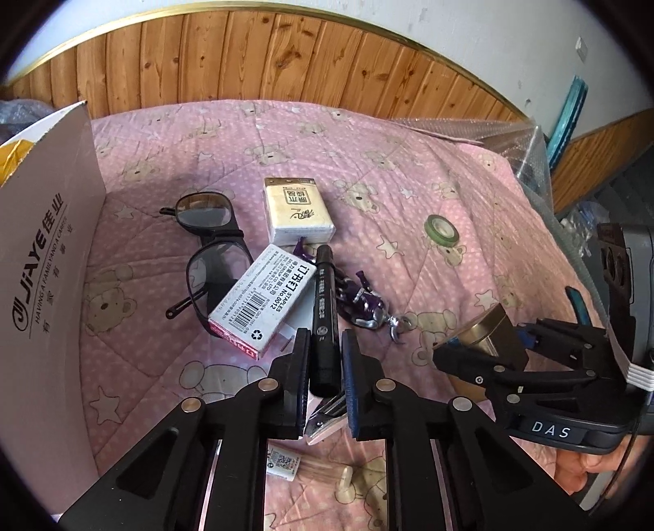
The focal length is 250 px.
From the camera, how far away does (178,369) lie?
0.135 meters

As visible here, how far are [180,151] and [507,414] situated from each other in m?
0.405

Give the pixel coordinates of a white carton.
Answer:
(45, 261)

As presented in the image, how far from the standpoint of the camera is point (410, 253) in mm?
251

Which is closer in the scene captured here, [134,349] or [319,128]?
[134,349]

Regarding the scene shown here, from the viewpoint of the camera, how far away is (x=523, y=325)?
144 millimetres

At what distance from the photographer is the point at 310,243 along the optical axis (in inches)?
8.83

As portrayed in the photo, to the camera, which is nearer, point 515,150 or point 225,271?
point 225,271

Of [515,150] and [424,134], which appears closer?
[424,134]

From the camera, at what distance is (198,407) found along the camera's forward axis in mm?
61

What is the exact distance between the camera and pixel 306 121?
40.2 cm

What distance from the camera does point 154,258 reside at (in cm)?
17.7

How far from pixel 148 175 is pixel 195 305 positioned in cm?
20.3

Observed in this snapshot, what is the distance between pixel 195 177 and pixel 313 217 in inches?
6.04

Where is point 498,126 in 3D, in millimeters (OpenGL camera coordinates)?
(546, 452, -549)

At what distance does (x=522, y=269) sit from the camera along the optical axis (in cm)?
30.6

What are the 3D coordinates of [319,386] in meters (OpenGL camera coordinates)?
(-0.001, -0.048, -0.096)

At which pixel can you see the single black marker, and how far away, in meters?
(325, 310), 0.132 meters

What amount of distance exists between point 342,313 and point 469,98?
0.709 meters
